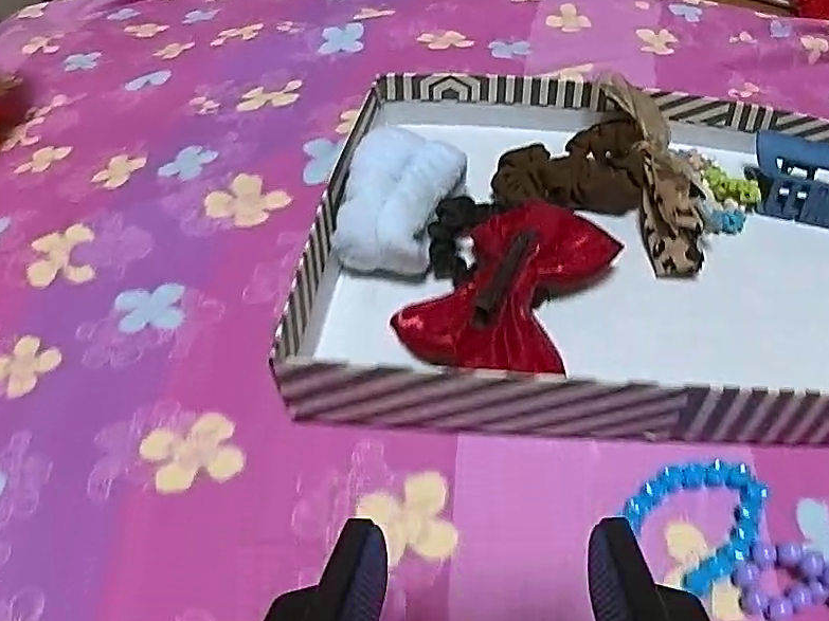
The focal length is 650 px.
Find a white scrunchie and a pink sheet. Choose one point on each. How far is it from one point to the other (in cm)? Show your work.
White scrunchie: at (390, 195), depth ≈ 27.4 cm
Pink sheet: at (88, 464), depth ≈ 22.5 cm
Gap across the image ≈ 16.5 cm
Depth gap = 27.4 - 22.5 = 4.9 cm
Straight-line distance = √(gap across the image² + depth gap²) = √(16.5² + 4.9²) = 17.2 cm
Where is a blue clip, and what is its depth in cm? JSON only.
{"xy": [808, 184], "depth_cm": 31.8}
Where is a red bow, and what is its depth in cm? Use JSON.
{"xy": [501, 295], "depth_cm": 25.1}
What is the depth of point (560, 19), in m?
0.52
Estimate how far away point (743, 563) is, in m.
0.20
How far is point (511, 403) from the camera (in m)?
0.23
